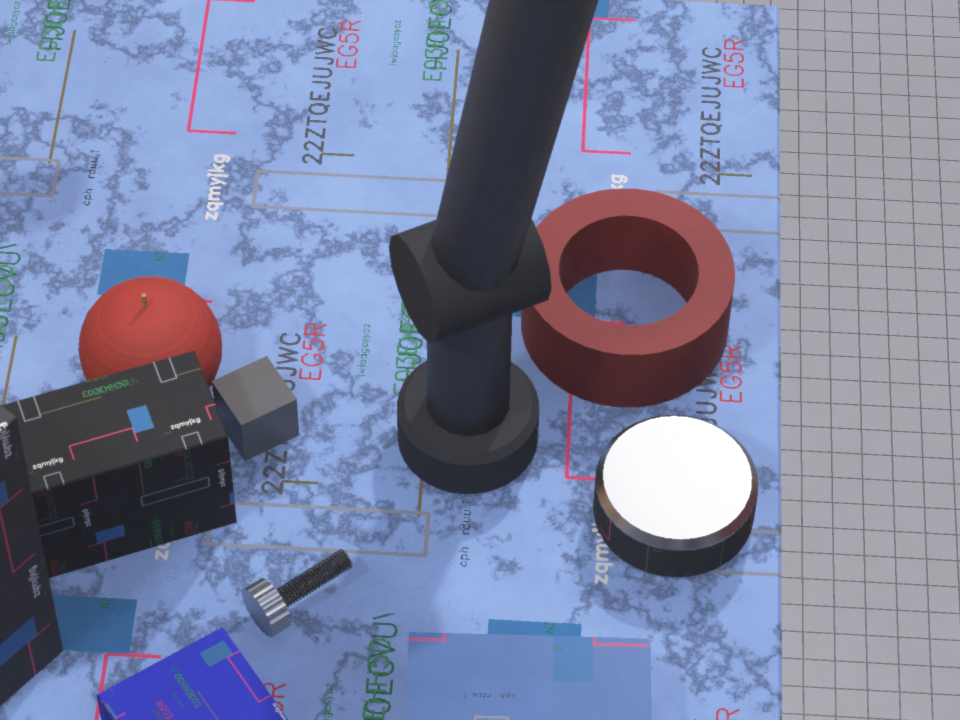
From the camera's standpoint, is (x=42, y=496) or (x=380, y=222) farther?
(x=380, y=222)

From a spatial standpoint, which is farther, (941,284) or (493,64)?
(941,284)

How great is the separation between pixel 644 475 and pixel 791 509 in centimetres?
86.0

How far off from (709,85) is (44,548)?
0.500 metres

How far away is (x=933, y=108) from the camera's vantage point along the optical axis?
2.626m

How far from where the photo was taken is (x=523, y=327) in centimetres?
161.3

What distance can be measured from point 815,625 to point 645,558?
812mm

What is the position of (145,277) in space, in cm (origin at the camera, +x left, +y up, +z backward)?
(17.9, 4.4, -156.8)

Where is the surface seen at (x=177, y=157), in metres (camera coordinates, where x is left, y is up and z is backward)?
(0.175, 0.117, -1.698)

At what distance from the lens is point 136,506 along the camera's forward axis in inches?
59.14

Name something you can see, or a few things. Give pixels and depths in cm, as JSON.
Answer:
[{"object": "bolt", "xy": [277, 601], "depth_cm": 148.7}, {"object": "block", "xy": [256, 408], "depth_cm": 155.0}]

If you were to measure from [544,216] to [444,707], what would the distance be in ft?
1.131

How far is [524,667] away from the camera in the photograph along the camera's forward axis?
1.460 m

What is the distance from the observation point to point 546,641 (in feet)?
4.821

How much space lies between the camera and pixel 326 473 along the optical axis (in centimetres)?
156.6

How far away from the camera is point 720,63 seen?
1746mm

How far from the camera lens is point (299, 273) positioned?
1.647 m

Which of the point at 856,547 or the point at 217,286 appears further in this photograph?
the point at 856,547
